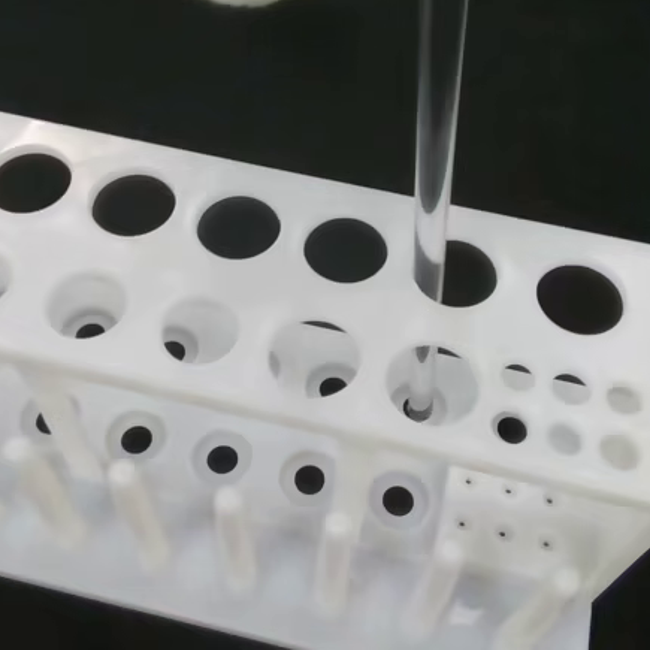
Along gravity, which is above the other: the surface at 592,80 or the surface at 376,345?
The surface at 376,345
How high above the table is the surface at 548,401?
8.6 cm
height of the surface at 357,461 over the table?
6.9 cm
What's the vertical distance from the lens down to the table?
27.8 cm
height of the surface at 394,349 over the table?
8.7 cm
